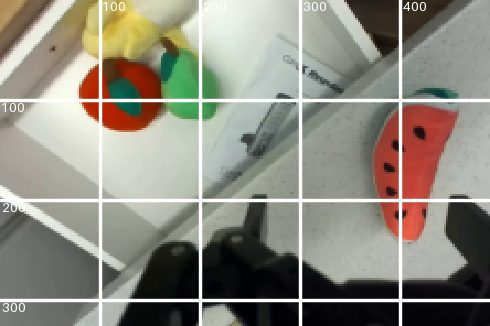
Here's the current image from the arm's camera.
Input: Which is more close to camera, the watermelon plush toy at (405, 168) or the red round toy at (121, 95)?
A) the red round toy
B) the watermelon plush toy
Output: B) the watermelon plush toy
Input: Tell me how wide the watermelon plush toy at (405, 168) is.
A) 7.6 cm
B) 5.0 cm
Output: B) 5.0 cm
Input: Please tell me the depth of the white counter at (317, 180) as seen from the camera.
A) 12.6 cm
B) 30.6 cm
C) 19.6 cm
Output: B) 30.6 cm
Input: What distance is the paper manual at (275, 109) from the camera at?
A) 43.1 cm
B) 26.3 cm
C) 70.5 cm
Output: A) 43.1 cm
